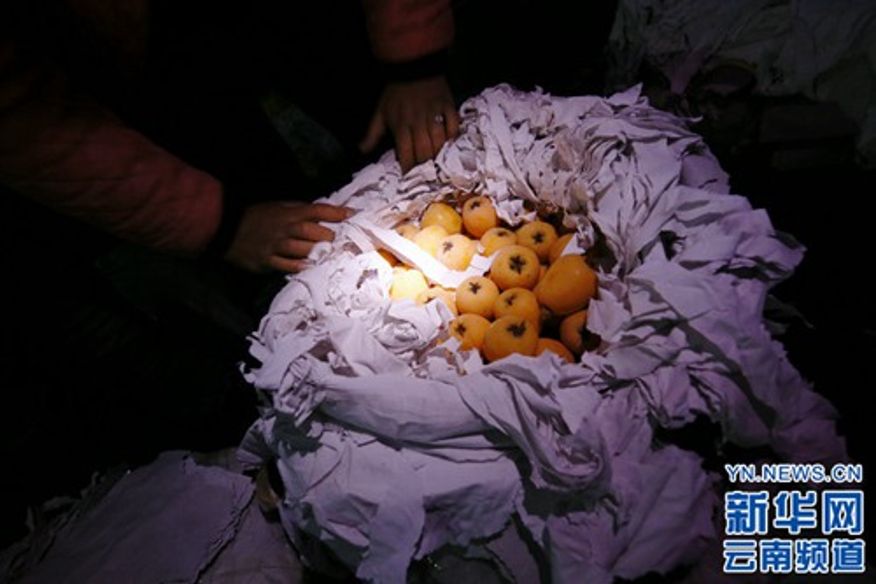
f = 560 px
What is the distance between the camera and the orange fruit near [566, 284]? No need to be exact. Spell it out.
Fifty-four centimetres

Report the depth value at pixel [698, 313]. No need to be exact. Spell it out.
Forty-five centimetres

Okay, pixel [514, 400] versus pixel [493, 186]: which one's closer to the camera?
Pixel [514, 400]

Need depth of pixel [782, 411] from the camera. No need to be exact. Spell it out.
Forty-three centimetres

